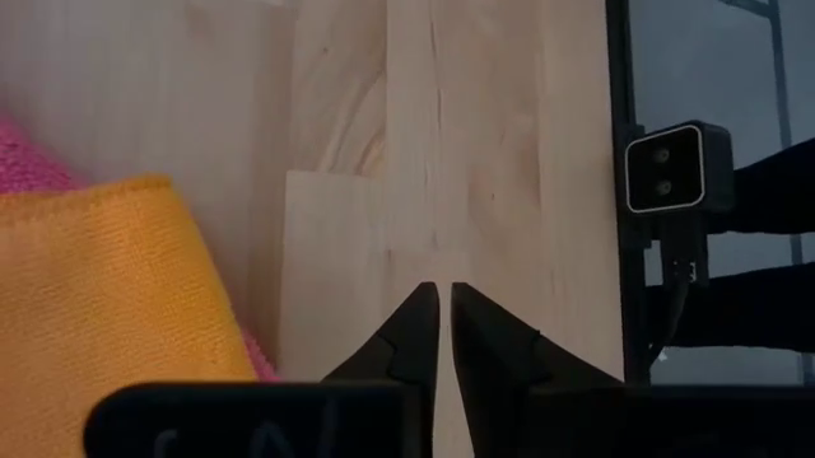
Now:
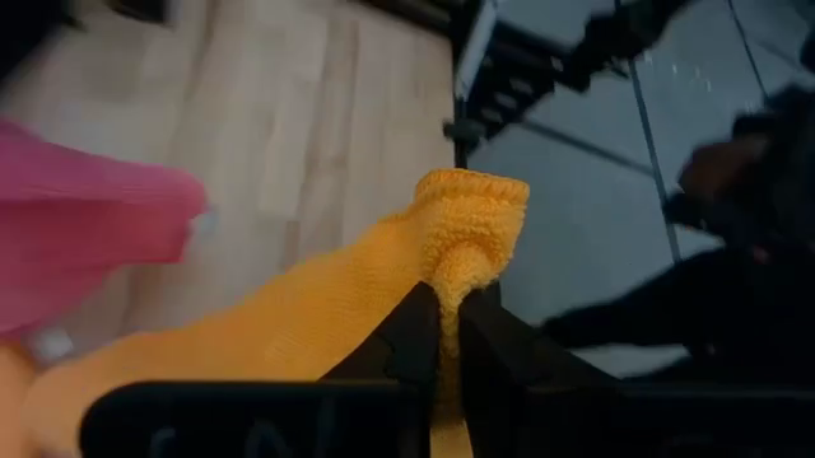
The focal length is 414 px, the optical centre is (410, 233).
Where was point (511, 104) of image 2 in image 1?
out of view
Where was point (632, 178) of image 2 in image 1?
[741, 19]
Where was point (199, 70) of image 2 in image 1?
out of view
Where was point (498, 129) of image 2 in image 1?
out of view
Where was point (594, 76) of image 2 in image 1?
out of view
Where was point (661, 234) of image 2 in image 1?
[770, 93]
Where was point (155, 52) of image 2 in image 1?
out of view
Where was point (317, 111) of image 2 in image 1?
out of view
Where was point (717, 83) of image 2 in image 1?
out of view
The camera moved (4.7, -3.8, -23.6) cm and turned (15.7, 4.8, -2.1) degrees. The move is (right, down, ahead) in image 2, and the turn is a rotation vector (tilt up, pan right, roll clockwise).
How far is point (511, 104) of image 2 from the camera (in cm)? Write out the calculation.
Same point in image 1: out of view, so can't triangulate
Depth ≈ 77.9 cm
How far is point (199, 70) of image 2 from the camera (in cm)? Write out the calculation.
Same point in image 1: out of view, so can't triangulate
Depth ≈ 44.8 cm
